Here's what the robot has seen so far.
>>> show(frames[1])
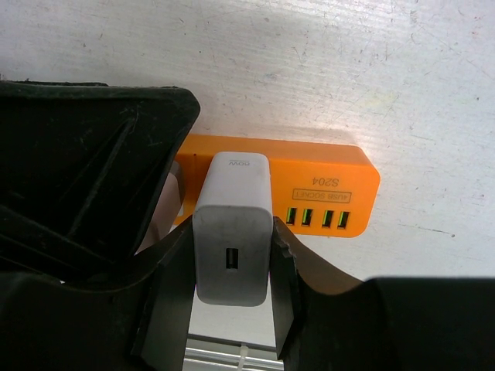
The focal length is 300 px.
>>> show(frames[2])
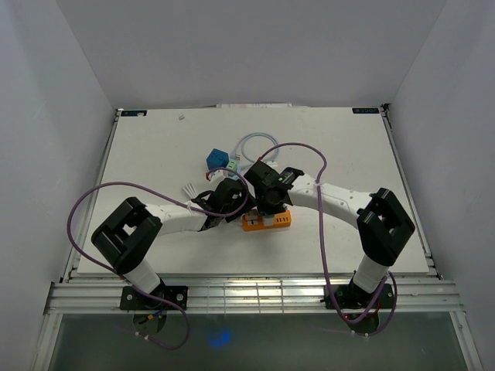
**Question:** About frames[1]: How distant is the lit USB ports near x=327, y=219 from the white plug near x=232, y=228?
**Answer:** 3.2 inches.

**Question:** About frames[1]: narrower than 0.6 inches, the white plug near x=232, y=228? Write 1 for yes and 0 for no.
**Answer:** 0

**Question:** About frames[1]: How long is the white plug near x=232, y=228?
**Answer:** 3.0 inches.

